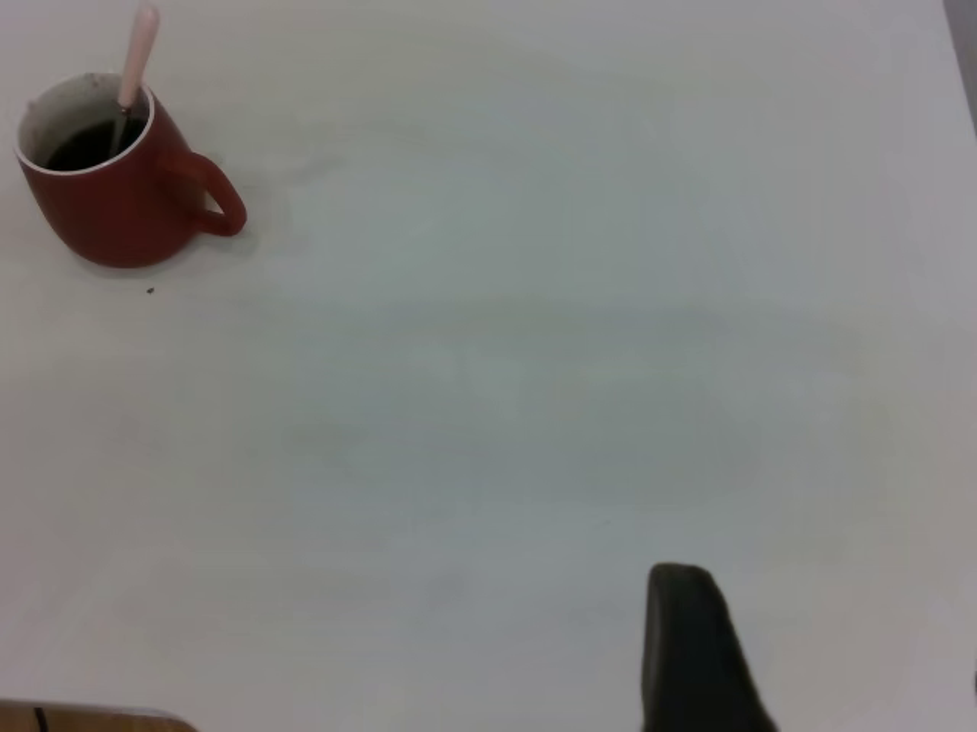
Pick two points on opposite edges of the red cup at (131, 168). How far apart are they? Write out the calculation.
True size ≈ 9.7 cm
Edge pixels: (58, 234), (176, 129)
Size in the image = sqrt((176 - 58)^2 + (234 - 129)^2) = 158 px
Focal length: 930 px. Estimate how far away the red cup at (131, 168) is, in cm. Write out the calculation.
Distance = focal length * true size / size in the image = 930 * 9.7 / 158 = 57.1 cm
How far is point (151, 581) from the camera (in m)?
0.482
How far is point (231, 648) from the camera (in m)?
0.464
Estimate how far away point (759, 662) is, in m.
0.458
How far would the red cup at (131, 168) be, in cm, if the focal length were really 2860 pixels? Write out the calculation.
Distance = focal length * true size / size in the image = 2860 * 9.7 / 158 = 175.6 cm
